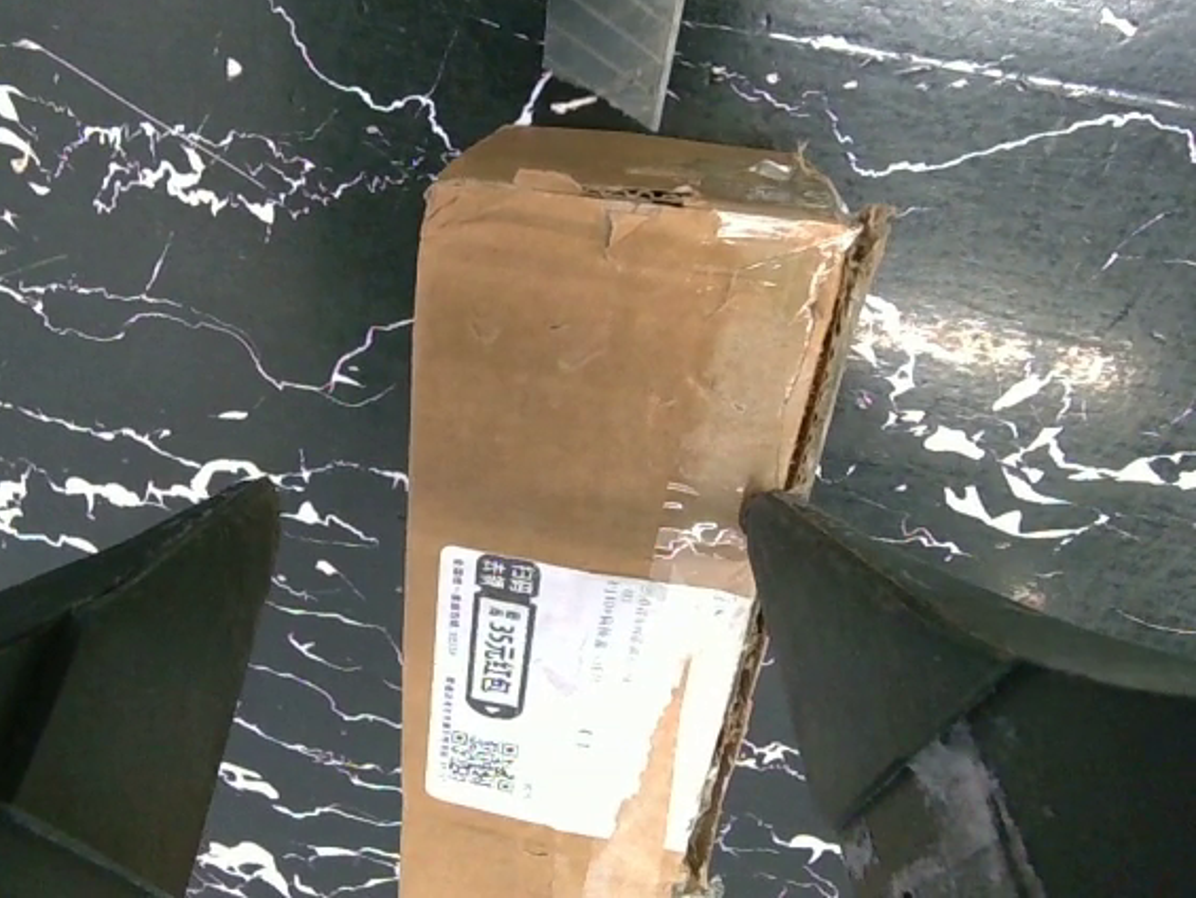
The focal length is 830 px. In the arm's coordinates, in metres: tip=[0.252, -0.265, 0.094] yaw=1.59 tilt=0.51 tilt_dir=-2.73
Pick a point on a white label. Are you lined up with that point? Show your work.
White label: pixel (557, 663)
Spot straight below the gripper: (522, 480)
Offset right in the picture ≈ 0.008 m
Offset up in the picture ≈ -0.044 m
Picture right, in the arm's axes = (cos(yaw), sin(yaw)) = (cos(1.59), sin(1.59)) = (-0.019, 1.000)
Picture up, in the arm's axes = (-sin(yaw), cos(yaw)) = (-1.000, -0.019)
Move = offset right × picture right + offset up × picture up = 0.008 × (-0.019, 1.000) + (-0.044) × (-1.000, -0.019) = (0.044, 0.009) m
Goal = tip + move = (0.252, -0.265) + (0.044, 0.009) = (0.296, -0.256) m
Length of the move = √(0.044² + 0.009²) = 0.045 m
Lined up (within 0.02 m)? 0.045 ≥ 0.02, so no
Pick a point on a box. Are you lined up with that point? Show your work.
Box: pixel (638, 303)
Spot straight below the gripper: (522, 480)
Offset right in the picture ≈ 0.021 m
Offset up in the picture ≈ 0.037 m
Picture right, in the arm's axes = (cos(yaw), sin(yaw)) = (cos(1.59), sin(1.59)) = (-0.019, 1.000)
Picture up, in the arm's axes = (-sin(yaw), cos(yaw)) = (-1.000, -0.019)
Move = offset right × picture right + offset up × picture up = 0.021 × (-0.019, 1.000) + 0.037 × (-1.000, -0.019) = (-0.037, 0.020) m
Goal = tip + move = (0.252, -0.265) + (-0.037, 0.020) = (0.215, -0.245) m
Length of the move = √((-0.037)² + 0.020²) = 0.042 m
Lined up (within 0.02 m)? 0.042 ≥ 0.02, so no
